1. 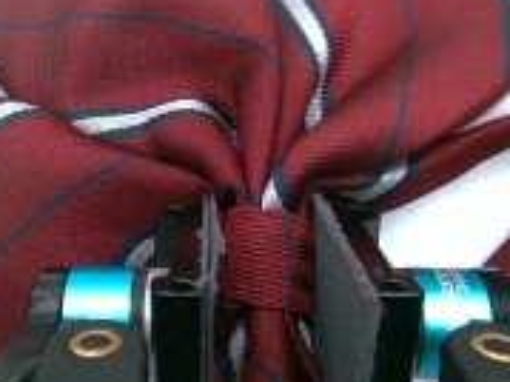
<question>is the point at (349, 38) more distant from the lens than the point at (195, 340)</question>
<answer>yes</answer>
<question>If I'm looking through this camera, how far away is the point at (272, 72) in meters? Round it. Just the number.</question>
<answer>0.09</answer>
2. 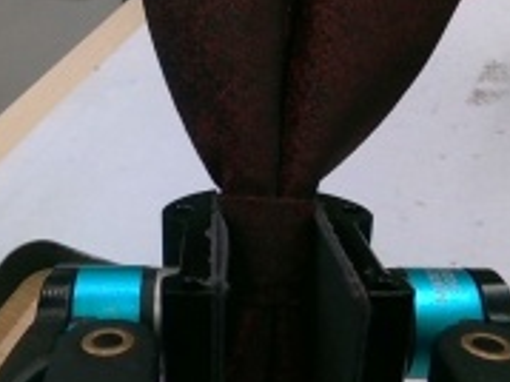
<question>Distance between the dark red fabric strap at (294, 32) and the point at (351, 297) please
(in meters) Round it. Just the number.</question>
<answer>0.04</answer>
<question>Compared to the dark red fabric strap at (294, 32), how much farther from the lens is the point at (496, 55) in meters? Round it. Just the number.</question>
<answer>0.36</answer>
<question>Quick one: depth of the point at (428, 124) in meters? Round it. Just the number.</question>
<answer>0.40</answer>
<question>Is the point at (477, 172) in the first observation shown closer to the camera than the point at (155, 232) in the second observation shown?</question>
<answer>yes</answer>
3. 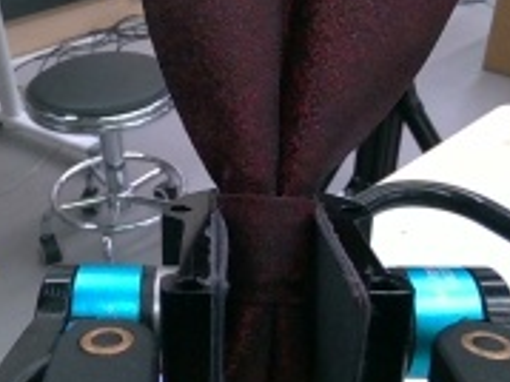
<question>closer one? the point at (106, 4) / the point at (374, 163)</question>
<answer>point at (374, 163)</answer>
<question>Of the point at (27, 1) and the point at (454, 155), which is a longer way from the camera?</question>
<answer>point at (27, 1)</answer>
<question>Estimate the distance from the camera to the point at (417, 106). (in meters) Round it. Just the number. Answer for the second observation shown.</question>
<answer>0.42</answer>
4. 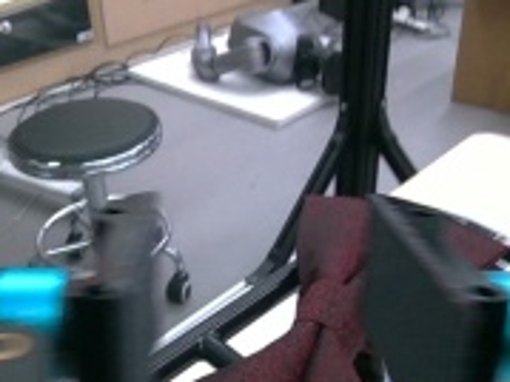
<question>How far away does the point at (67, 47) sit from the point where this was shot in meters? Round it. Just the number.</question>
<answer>2.68</answer>
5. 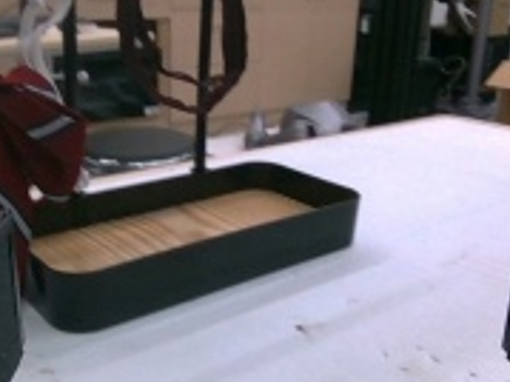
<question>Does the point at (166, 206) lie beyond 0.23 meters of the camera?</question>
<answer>yes</answer>
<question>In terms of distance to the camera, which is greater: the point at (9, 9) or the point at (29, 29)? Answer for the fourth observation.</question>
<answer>point at (29, 29)</answer>
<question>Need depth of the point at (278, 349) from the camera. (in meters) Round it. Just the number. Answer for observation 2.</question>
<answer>0.09</answer>
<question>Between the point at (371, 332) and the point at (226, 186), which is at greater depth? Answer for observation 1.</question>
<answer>point at (226, 186)</answer>
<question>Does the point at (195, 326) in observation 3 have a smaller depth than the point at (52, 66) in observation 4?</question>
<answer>yes</answer>
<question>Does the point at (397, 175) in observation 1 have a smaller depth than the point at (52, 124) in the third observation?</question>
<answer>yes</answer>
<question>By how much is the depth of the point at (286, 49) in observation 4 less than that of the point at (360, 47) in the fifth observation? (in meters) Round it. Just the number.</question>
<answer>1.39</answer>
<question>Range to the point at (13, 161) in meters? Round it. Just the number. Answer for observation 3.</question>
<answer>1.81</answer>
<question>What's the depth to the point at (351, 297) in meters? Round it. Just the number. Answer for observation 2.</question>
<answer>0.07</answer>
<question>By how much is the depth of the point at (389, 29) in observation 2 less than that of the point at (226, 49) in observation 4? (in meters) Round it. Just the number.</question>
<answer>2.45</answer>
